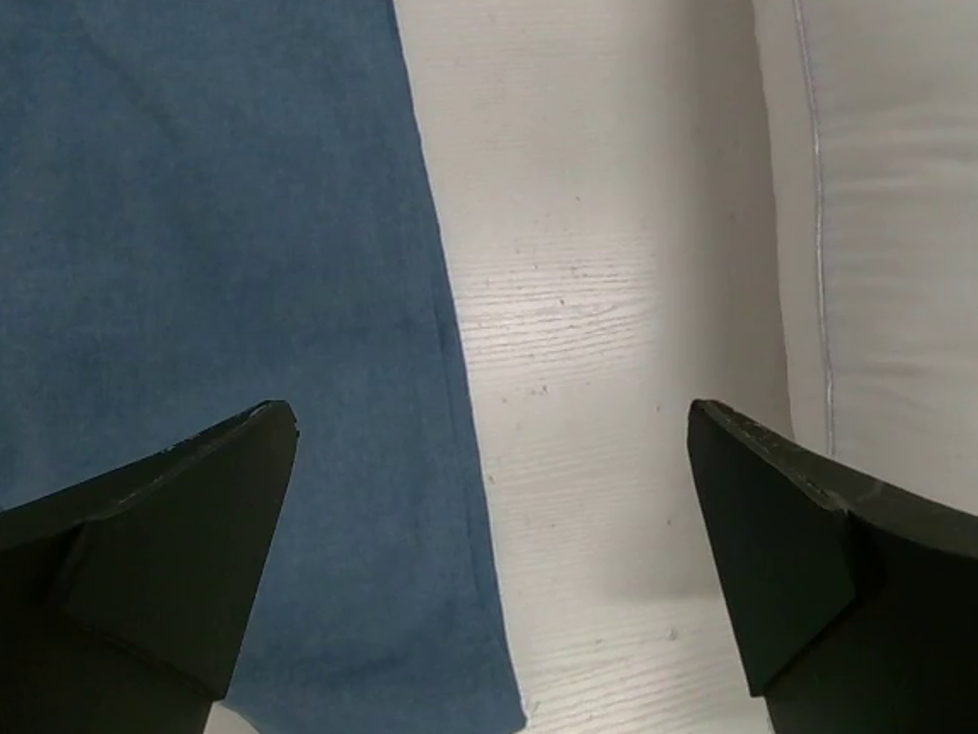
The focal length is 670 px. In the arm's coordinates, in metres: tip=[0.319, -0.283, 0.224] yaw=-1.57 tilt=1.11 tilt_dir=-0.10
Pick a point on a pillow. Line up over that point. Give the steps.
Pillow: pixel (907, 33)
Going straight down, the gripper lands at: (419, 455)
Offset right in the picture ≈ 0.192 m
Offset up in the picture ≈ 0.172 m
Picture right, in the arm's axes = (cos(yaw), sin(yaw)) = (cos(-1.57), sin(-1.57)) = (0.001, -1.000)
Picture up, in the arm's axes = (-sin(yaw), cos(yaw)) = (1.000, 0.001)
Move = offset right × picture right + offset up × picture up = 0.192 × (0.001, -1.000) + 0.172 × (1.000, 0.001) = (0.172, -0.192) m
New position = tip + move = (0.319, -0.283) + (0.172, -0.192) = (0.491, -0.475) m
Distance to move = √(0.172² + (-0.192)²) = 0.258 m
Lined up to begin with (within 0.02 m)? 0.258 ≥ 0.02, so no
